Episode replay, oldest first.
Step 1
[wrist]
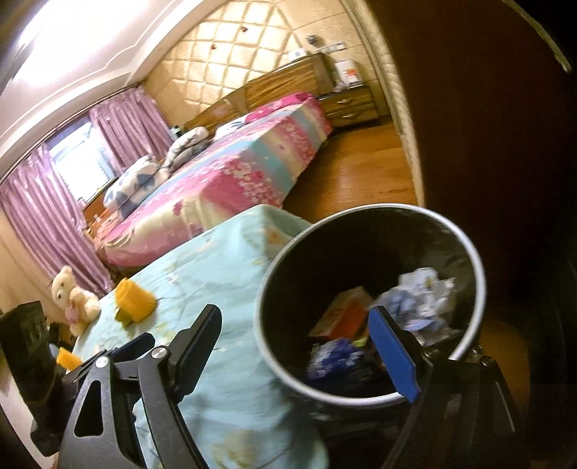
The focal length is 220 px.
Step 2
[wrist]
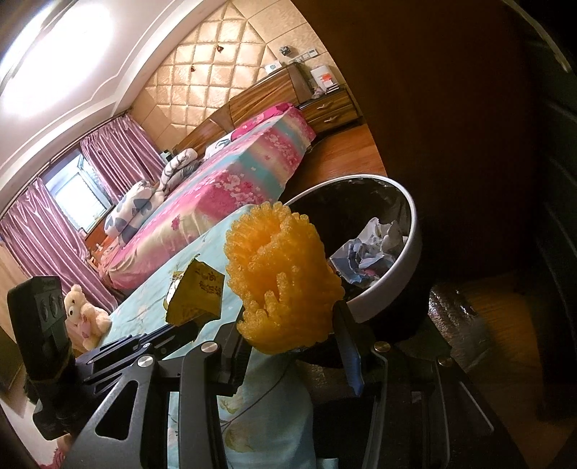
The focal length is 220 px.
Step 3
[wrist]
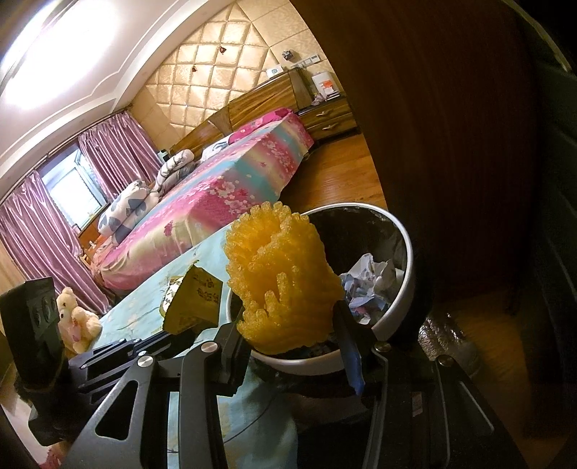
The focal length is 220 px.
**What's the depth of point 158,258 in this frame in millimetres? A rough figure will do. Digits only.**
880

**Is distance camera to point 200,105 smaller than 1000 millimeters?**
no

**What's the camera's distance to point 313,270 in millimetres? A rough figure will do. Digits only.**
95

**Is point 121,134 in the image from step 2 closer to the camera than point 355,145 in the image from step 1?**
no

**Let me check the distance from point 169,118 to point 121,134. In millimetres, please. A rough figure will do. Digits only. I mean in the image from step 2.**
783

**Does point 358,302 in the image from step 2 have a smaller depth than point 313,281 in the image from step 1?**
yes

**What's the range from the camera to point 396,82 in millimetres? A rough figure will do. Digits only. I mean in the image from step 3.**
224

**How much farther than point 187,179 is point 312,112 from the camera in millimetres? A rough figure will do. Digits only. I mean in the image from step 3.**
342

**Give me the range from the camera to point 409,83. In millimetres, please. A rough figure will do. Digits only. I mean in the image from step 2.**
230

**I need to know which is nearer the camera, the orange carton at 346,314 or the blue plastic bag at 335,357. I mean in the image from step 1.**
blue plastic bag

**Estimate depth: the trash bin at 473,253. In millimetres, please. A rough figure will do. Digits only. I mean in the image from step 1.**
136

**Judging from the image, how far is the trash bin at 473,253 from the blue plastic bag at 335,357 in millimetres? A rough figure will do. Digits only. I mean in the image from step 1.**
142

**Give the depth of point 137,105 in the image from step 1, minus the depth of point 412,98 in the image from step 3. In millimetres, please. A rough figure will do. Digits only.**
1821

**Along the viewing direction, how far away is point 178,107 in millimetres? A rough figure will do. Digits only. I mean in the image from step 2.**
2215

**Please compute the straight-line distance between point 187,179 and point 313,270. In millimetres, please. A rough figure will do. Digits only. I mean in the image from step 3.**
1682

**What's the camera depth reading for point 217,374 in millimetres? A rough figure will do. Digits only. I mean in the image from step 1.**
192

